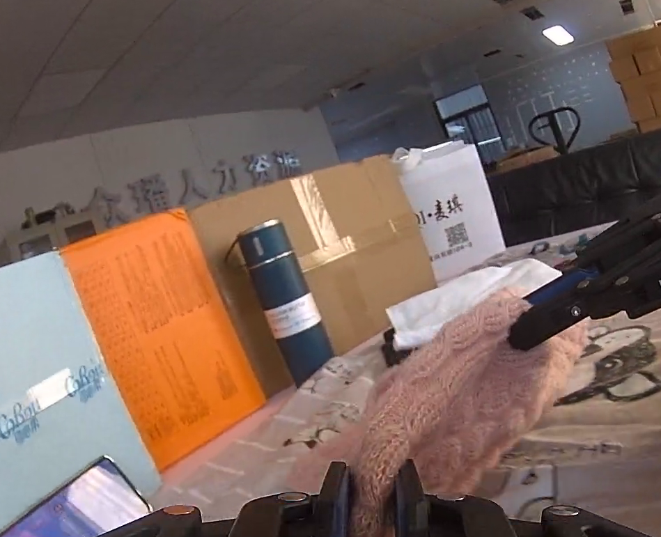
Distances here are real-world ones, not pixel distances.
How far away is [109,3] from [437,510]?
10.490 feet

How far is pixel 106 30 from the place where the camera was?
9.245ft

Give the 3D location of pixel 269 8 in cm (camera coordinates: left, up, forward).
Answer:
(47.3, 190.4, 344.5)

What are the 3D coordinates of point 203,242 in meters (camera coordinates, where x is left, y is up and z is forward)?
(0.166, 0.036, 0.668)

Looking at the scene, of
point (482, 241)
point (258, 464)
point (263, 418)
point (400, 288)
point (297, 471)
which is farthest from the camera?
point (482, 241)

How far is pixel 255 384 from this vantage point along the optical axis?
0.666 metres

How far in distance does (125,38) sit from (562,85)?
467.8 cm

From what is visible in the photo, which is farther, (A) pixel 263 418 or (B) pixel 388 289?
(B) pixel 388 289

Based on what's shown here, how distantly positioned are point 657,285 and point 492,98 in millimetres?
6268

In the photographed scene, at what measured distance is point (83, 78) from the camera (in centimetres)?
328.3

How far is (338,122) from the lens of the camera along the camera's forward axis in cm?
642.8

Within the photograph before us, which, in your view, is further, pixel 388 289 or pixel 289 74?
pixel 289 74

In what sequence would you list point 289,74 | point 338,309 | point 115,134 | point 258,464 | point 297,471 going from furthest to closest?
point 289,74, point 115,134, point 338,309, point 258,464, point 297,471

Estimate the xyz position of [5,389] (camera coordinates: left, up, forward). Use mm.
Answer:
(292, -95, 390)

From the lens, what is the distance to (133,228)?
60.9 centimetres

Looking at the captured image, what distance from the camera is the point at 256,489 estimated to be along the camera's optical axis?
371 millimetres

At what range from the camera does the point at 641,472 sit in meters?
0.215

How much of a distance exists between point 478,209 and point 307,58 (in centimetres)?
421.2

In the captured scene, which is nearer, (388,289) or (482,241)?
(388,289)

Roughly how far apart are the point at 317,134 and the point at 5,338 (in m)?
6.240

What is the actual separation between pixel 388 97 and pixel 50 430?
20.444 feet

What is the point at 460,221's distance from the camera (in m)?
1.032

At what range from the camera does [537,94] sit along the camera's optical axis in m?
5.571
